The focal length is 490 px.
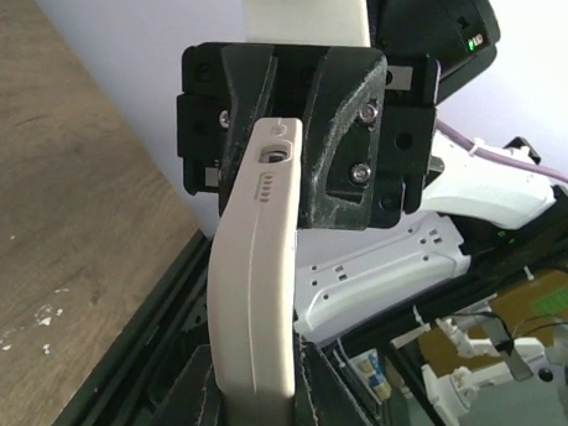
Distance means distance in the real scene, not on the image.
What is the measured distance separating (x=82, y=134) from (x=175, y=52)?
0.733 ft

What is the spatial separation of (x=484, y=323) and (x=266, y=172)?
0.84 metres

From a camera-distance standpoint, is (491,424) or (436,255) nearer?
(436,255)

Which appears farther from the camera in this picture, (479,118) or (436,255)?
(479,118)

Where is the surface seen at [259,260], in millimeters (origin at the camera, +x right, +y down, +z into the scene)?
(-4, 7, 76)

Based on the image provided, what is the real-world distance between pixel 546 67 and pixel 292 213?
0.78m

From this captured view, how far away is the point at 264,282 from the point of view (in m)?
0.07

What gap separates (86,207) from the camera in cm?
56.0

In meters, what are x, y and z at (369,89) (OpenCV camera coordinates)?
(0.027, -0.039, 0.155)

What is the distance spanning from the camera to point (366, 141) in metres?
0.17

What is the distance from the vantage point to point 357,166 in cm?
17.0

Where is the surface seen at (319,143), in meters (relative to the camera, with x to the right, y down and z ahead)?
(0.009, -0.018, 0.127)

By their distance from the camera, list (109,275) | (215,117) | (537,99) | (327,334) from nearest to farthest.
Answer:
1. (215,117)
2. (109,275)
3. (537,99)
4. (327,334)

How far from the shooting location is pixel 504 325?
837 millimetres

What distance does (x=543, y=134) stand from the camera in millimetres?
752

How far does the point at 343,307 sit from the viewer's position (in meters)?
0.51

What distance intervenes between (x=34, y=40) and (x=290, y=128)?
67.7 cm

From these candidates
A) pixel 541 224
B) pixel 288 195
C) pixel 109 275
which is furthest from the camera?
pixel 109 275

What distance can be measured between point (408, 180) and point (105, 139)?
0.58m

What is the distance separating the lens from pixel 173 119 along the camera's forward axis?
31.47 inches

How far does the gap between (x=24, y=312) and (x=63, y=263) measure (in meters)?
0.08

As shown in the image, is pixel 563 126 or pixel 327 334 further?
pixel 327 334

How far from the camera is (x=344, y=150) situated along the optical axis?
16.8 centimetres
